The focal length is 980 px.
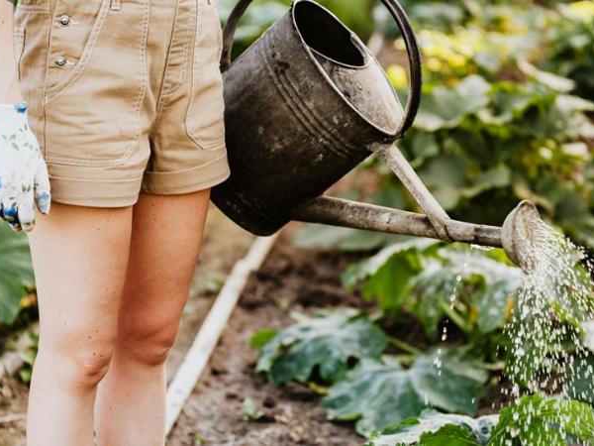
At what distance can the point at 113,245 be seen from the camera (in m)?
1.73

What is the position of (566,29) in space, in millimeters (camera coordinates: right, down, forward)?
(1757, -1260, 6374)

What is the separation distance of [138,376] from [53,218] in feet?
1.56

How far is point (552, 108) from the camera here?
425 cm

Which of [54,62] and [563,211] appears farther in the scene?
[563,211]

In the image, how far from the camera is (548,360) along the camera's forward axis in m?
2.92

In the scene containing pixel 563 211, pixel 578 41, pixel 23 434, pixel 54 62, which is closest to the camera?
pixel 54 62

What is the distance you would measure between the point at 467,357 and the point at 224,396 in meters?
0.77

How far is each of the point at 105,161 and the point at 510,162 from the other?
9.68 feet

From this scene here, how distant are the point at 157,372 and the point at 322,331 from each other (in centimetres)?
120

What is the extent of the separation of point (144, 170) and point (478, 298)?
1500 millimetres

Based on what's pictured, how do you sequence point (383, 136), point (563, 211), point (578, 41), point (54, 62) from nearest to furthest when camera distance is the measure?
point (54, 62), point (383, 136), point (563, 211), point (578, 41)

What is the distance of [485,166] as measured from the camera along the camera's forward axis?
4.30 m

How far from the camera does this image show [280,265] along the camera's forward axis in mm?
4202

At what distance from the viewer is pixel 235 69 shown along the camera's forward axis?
2.10 metres

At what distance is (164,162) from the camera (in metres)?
1.81

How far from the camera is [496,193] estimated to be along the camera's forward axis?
4.19 metres

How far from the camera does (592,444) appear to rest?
7.16 feet

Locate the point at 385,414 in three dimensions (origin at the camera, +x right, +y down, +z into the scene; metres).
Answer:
(0.25, 0.54, 2.78)

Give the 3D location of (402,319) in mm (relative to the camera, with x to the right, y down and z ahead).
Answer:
(377, 345, 3508)

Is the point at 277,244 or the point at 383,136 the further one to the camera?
the point at 277,244

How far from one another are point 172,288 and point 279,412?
1.15m

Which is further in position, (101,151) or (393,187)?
(393,187)
